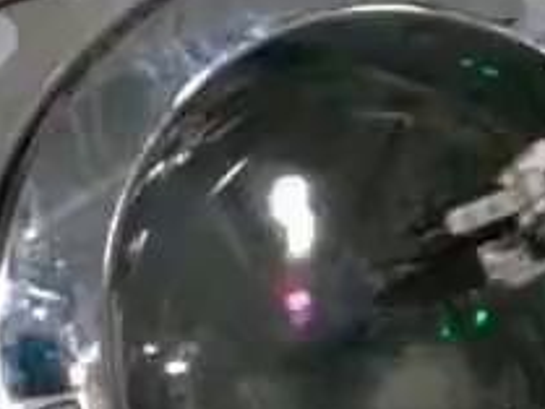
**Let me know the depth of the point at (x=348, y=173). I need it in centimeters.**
Its depth is about 58.5 centimeters.

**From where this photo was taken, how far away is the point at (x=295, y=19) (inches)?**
Roughly 22.0 inches from the viewpoint.

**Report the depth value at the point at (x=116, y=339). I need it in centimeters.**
The camera is 49.4 centimeters from the point at (x=116, y=339).

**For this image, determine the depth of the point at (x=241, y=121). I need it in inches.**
Close to 22.5 inches.

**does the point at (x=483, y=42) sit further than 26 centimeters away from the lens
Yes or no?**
yes

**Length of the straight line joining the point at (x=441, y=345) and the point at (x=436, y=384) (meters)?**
That's roughly 0.026 meters.

